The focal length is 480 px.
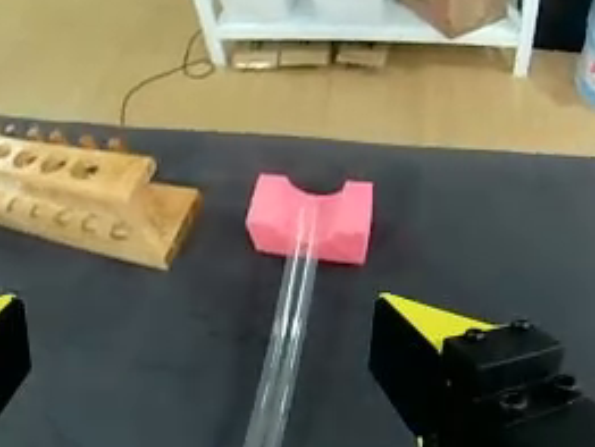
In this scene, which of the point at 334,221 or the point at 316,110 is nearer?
the point at 334,221

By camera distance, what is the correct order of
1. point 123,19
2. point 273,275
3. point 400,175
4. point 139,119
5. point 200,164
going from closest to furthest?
point 273,275
point 400,175
point 200,164
point 139,119
point 123,19

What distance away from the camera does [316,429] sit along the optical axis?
0.885 feet

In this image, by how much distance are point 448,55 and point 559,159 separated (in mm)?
1392

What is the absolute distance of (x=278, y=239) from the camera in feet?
1.08

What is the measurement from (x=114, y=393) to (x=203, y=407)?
61 millimetres

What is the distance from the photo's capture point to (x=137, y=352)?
0.31 m

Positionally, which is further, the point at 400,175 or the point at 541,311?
the point at 400,175

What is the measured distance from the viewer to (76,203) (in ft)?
1.20

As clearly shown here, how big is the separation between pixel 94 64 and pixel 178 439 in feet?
6.60

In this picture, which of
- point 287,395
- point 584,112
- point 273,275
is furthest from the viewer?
point 584,112

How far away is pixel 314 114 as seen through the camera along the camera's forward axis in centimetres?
152.4

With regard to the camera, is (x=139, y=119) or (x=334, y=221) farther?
(x=139, y=119)

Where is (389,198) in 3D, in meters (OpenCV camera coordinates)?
(0.070, -0.018, 0.364)

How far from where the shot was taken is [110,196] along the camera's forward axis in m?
0.28

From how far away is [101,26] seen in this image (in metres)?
2.10

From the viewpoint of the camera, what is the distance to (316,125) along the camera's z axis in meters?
1.50

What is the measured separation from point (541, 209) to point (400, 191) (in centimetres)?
11.5

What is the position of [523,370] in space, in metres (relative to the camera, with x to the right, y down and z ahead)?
(0.041, 0.027, 0.076)

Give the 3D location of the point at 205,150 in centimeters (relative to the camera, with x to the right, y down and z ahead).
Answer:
(-8.1, -6.4, 41.6)

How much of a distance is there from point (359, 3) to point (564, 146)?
31.50 inches

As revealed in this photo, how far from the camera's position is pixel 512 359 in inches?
2.99

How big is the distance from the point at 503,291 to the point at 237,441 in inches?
7.65
